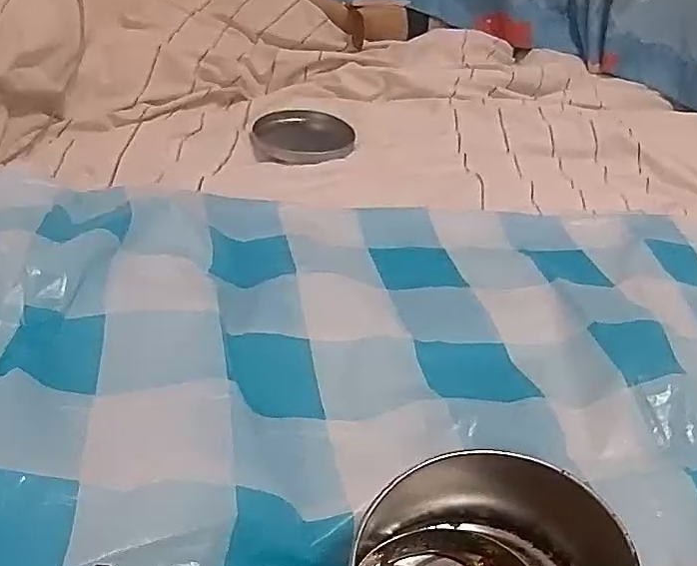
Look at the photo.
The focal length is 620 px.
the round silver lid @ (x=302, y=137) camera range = 60.5cm
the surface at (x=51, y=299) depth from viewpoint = 27.5cm
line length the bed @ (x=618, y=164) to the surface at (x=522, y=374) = 44.4cm
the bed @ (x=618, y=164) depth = 65.6cm
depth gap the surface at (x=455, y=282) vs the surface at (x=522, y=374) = 7.9cm
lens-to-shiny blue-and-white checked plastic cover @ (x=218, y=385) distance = 24.8cm
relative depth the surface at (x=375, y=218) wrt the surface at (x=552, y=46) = -46.5cm
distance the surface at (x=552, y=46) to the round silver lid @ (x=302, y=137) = 55.4cm
